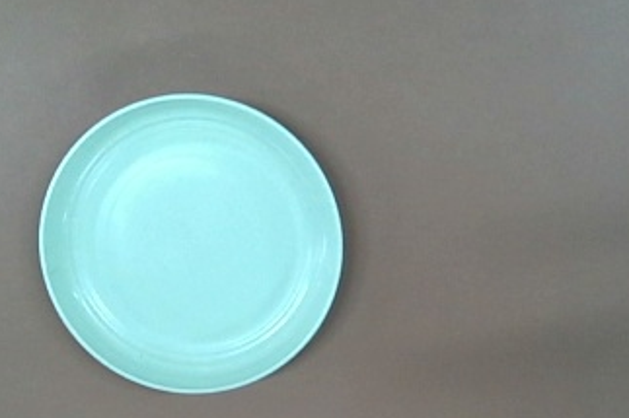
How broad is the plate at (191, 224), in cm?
about 19.8 centimeters

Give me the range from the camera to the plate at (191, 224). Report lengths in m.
about 0.511 meters

